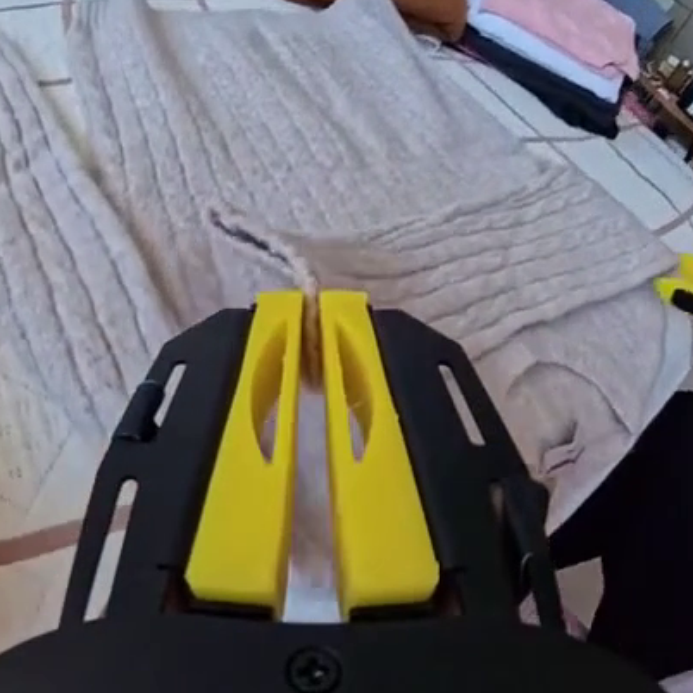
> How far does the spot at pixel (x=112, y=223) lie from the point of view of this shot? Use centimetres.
28.6 centimetres
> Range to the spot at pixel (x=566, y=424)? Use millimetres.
383 millimetres
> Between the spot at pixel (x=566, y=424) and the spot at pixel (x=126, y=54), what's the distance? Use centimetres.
54.4 centimetres
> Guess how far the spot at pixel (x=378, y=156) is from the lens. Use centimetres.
46.1 centimetres
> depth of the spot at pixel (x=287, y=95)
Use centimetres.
46.0 centimetres
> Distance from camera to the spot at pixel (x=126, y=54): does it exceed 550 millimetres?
No
